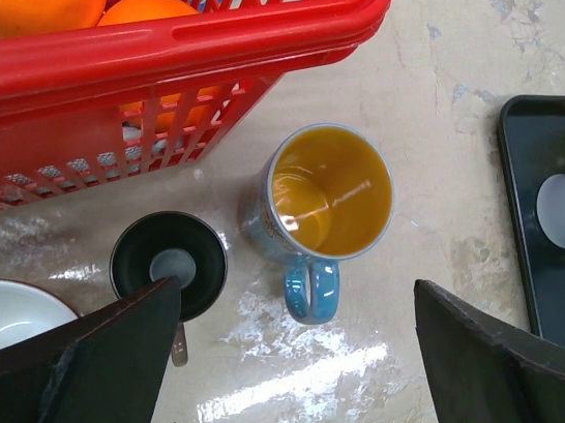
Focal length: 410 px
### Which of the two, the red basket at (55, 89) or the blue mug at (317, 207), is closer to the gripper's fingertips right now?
The red basket.

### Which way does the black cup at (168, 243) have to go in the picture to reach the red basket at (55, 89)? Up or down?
Up.

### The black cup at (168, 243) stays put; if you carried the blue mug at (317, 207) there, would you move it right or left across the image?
Left.

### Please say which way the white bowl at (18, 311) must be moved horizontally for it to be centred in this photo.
Right.

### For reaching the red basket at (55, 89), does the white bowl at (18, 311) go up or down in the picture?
Up.

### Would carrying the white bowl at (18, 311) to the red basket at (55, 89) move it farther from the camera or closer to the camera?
Closer.

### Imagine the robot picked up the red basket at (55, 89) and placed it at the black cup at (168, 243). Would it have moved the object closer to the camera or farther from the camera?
Farther.

